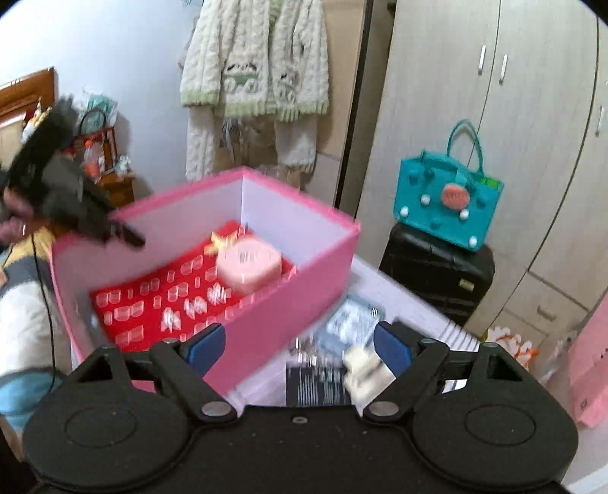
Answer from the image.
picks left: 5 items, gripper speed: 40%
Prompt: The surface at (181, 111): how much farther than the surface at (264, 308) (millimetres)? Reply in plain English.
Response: The surface at (181, 111) sits deeper in the scene than the surface at (264, 308), by 1067 mm.

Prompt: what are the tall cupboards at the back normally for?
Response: storing clothes

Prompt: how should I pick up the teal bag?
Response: Lift it by the loop handle on top, keeping it upright.

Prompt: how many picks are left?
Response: There are 5 items left to pick.

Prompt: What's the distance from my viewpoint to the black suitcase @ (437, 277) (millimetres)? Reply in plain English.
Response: The black suitcase @ (437, 277) is at a depth of 774 mm.

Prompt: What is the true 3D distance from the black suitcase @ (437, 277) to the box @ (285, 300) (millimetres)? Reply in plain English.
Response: The straight-line distance between the black suitcase @ (437, 277) and the box @ (285, 300) is 683 mm.

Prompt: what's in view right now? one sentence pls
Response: A bedroom with an open box on a table, a bag sitting on a suitcase by some wardrobes, knitwear hanging up, and black gripper parts at the edges of the frame.

